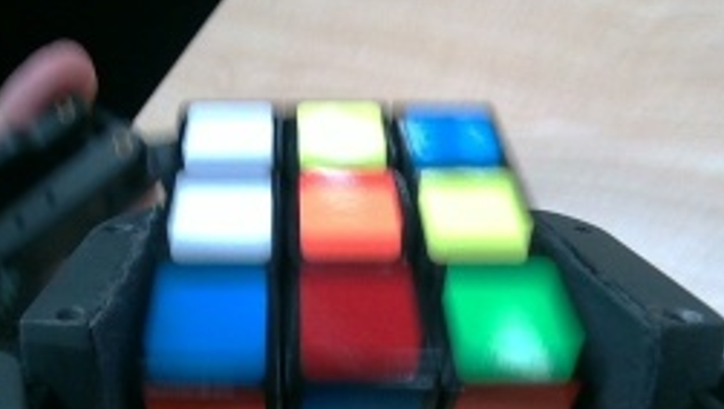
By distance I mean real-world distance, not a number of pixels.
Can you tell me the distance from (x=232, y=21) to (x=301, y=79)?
127 millimetres

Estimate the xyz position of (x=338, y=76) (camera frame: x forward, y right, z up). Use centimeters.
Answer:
(34.0, -1.3, 6.9)

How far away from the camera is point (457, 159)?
9.9cm

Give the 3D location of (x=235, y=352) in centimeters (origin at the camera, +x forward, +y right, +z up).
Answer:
(7.5, -1.5, -1.8)

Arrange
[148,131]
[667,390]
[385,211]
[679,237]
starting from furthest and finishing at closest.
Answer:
[148,131] > [679,237] > [385,211] > [667,390]

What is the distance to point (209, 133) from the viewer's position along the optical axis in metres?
0.103

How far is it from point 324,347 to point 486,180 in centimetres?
3.7

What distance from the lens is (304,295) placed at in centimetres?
8.1

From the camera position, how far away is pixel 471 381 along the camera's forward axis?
0.251ft

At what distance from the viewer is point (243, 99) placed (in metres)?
0.384

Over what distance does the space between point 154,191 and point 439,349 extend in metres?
0.113

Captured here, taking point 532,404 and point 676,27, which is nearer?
point 532,404

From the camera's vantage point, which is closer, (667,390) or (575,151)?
(667,390)

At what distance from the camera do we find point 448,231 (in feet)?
0.290

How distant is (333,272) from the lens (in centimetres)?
8.4

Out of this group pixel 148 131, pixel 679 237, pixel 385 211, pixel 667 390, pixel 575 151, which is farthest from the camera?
pixel 148 131

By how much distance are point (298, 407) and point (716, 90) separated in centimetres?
19.5

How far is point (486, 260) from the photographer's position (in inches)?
3.44

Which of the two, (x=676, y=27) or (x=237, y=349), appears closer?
(x=237, y=349)

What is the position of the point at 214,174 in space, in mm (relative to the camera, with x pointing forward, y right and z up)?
(95, -23, 5)

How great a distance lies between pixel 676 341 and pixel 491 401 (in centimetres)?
2.2

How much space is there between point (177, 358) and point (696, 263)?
0.166 metres

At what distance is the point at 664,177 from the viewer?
21.0cm
